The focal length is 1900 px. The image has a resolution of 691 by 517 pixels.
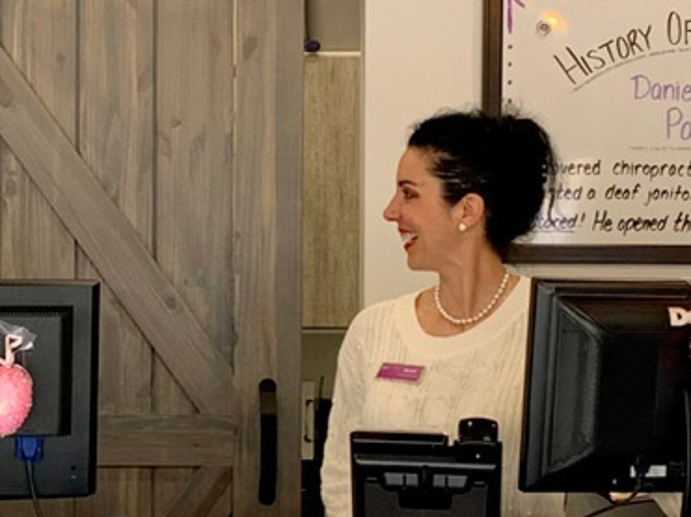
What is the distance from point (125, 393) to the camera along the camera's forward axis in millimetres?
4532

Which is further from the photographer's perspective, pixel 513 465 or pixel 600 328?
pixel 513 465

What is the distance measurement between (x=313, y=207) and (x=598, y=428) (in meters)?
3.40

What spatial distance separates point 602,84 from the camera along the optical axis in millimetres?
4587

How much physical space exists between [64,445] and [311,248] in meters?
3.47

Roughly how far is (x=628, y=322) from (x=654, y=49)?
1.61 metres

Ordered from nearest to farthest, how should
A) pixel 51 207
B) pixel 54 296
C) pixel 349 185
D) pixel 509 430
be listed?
pixel 54 296 → pixel 509 430 → pixel 51 207 → pixel 349 185

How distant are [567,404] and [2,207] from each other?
1796 mm

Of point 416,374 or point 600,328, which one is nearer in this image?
point 600,328

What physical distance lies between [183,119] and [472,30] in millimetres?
724

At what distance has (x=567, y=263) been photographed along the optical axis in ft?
15.2

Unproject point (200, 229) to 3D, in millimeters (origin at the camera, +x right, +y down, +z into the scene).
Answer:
(-346, -69, 4514)

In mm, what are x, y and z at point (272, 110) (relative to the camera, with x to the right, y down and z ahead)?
(-172, -351, 4490)

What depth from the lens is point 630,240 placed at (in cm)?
464

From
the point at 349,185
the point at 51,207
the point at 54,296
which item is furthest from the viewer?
the point at 349,185

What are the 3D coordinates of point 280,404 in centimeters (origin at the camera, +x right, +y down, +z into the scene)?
(-16, 34, 452)

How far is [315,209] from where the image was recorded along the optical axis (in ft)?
21.3

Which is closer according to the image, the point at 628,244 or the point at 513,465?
the point at 513,465

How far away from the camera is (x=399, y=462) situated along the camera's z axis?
3.00 m

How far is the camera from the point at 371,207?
4.58 meters

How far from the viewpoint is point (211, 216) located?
4510 mm

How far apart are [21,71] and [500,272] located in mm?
1279

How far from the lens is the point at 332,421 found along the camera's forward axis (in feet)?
13.0
